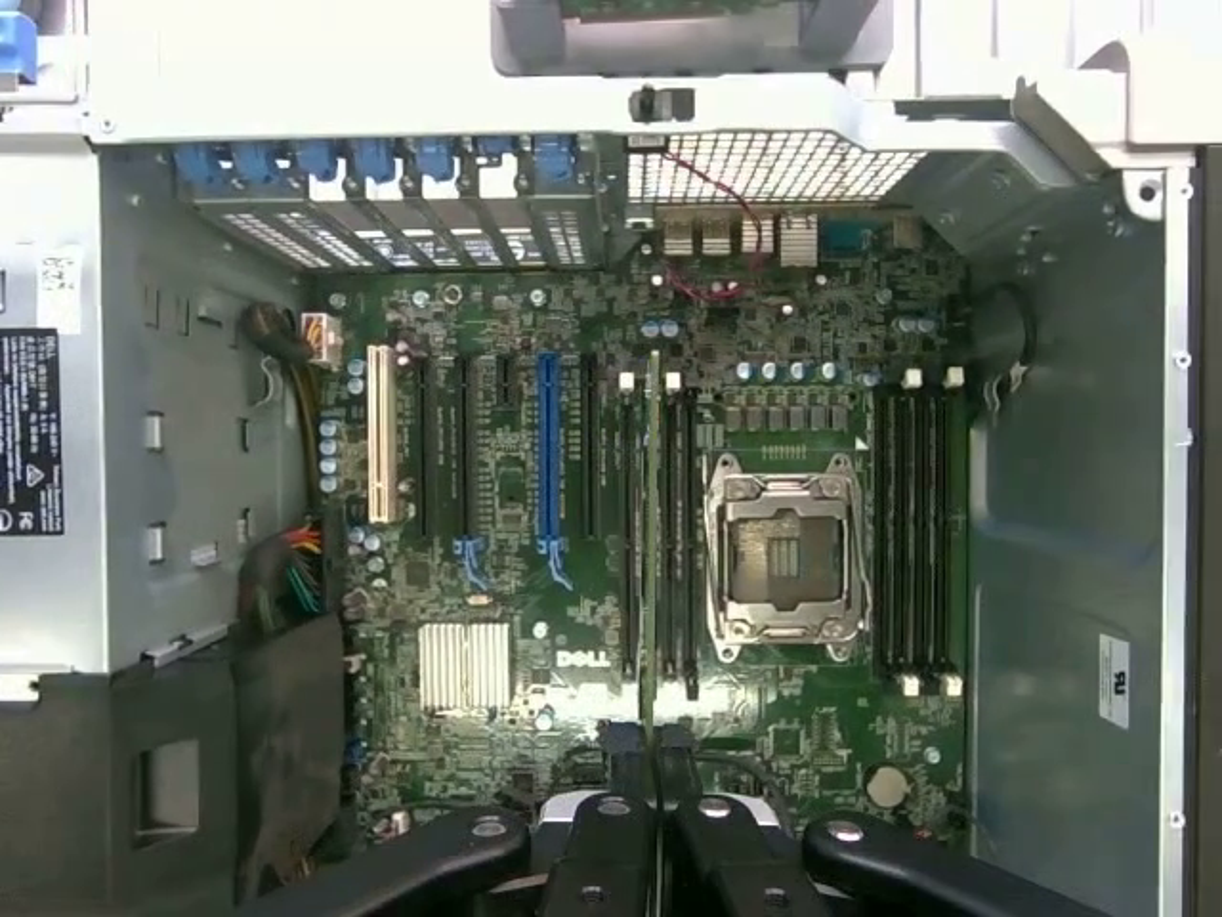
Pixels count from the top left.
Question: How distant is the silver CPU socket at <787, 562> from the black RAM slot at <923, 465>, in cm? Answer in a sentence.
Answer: distance from the black RAM slot at <923, 465> to the silver CPU socket at <787, 562> is roughly 8.3 centimetres

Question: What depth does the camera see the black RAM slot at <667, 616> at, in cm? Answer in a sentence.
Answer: The distance between the lens and the black RAM slot at <667, 616> is 37.7 centimetres.

